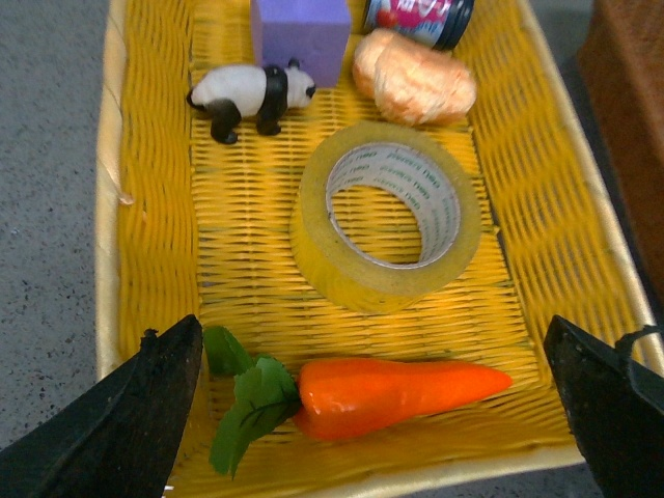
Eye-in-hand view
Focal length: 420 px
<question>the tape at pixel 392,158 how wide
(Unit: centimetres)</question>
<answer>Approximately 10.8 cm.</answer>
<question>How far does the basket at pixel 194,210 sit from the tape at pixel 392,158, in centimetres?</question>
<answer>~13.0 cm</answer>
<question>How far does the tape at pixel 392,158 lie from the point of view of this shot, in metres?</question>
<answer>Roughly 0.264 m from the viewpoint.</answer>
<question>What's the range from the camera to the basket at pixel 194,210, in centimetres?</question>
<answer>The depth is 26.2 cm.</answer>
